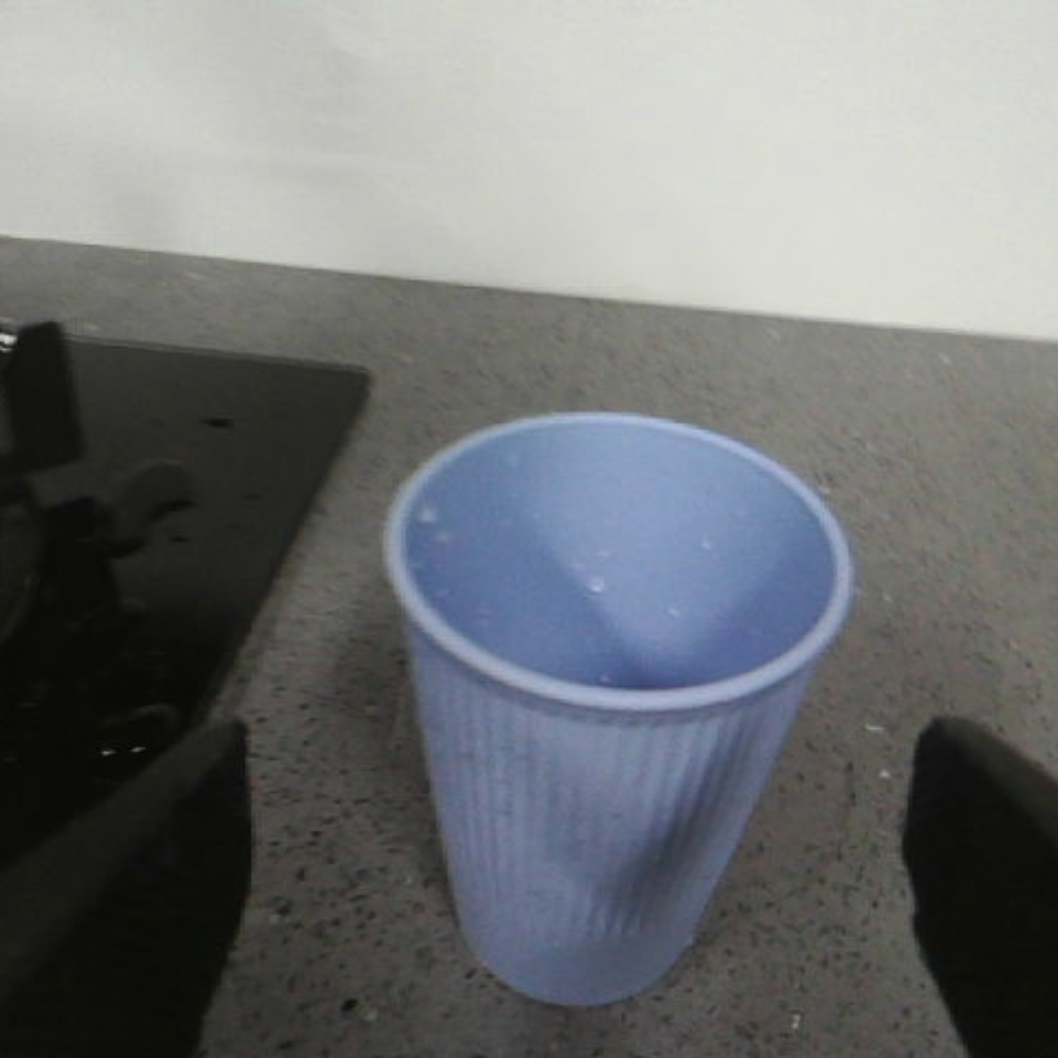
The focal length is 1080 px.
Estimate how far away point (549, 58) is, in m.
0.458
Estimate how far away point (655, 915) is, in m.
0.216
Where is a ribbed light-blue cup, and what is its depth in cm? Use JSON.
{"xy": [622, 585], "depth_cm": 24.5}
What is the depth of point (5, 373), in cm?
31.9
